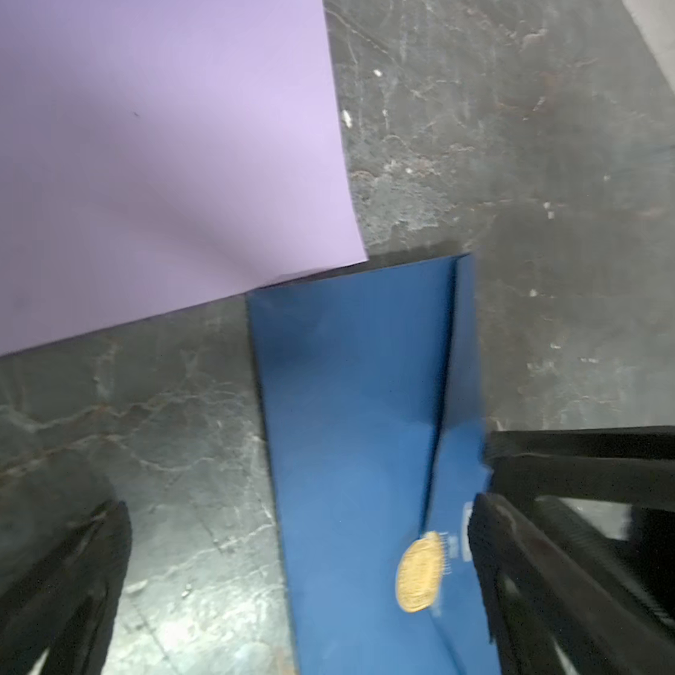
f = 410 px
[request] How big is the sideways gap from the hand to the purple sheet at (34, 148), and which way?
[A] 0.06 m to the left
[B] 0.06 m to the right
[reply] [A] 0.06 m to the left
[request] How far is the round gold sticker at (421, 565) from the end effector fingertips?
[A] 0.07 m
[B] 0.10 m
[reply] [B] 0.10 m
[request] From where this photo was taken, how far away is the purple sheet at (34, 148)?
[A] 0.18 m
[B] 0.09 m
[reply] [B] 0.09 m
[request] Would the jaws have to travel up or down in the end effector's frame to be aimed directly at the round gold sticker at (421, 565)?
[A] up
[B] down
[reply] [B] down
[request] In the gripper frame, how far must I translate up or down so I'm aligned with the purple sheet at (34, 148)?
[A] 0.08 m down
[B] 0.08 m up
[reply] [B] 0.08 m up
